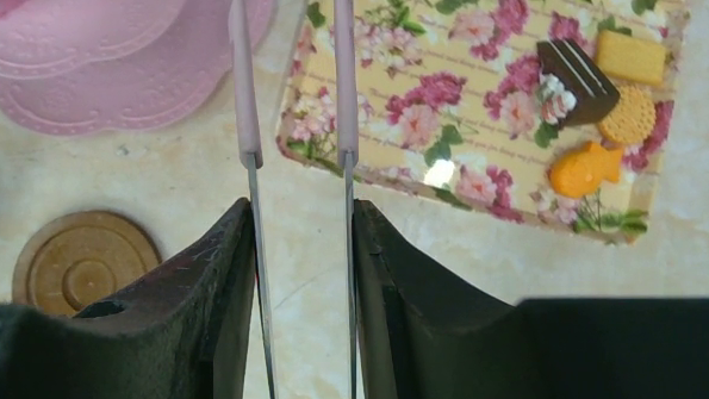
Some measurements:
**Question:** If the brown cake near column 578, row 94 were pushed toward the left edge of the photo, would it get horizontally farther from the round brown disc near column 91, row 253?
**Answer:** no

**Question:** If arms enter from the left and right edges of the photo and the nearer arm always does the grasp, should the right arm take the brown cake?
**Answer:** yes

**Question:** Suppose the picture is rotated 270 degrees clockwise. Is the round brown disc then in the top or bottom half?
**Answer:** bottom

